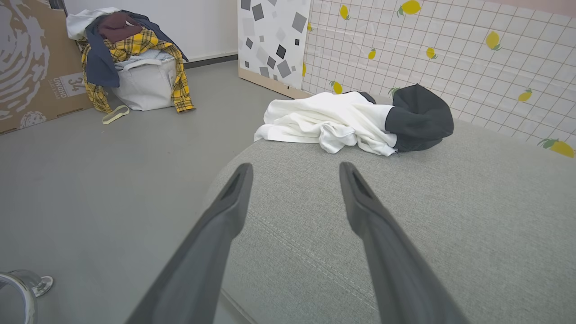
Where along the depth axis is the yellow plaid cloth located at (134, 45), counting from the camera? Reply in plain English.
Seen from the camera, the yellow plaid cloth located at (134, 45) lies at a depth of 0.971 metres.

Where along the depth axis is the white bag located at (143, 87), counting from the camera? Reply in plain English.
Seen from the camera, the white bag located at (143, 87) lies at a depth of 1.065 metres.

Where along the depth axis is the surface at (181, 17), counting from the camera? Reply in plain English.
Seen from the camera, the surface at (181, 17) lies at a depth of 1.477 metres.

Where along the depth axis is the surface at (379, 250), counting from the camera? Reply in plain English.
Seen from the camera, the surface at (379, 250) lies at a depth of 0.064 metres.

